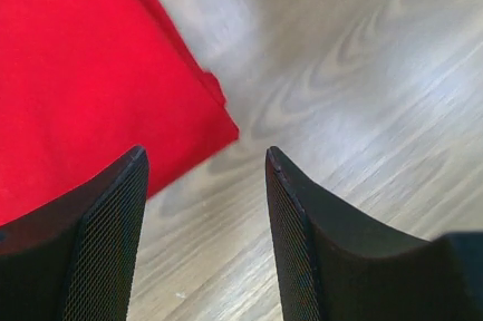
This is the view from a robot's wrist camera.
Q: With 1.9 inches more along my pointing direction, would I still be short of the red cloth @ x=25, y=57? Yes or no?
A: yes
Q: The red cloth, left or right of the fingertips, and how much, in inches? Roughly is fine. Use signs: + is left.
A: 4
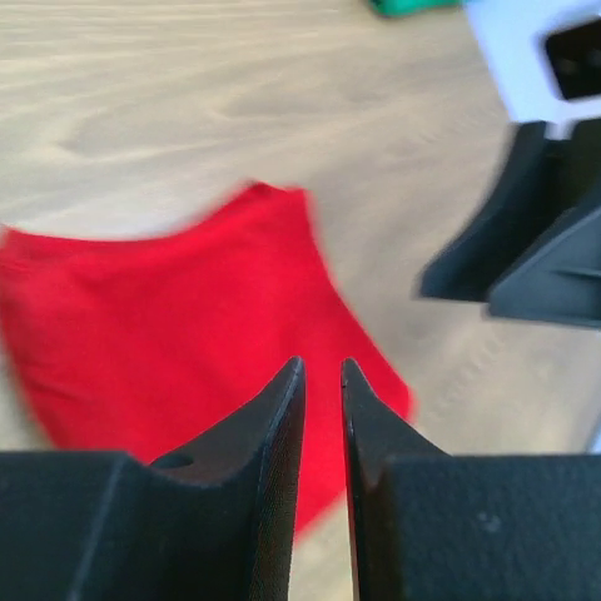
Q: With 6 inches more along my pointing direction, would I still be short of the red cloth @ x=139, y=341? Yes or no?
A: no
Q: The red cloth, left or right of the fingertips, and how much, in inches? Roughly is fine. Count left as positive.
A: 4
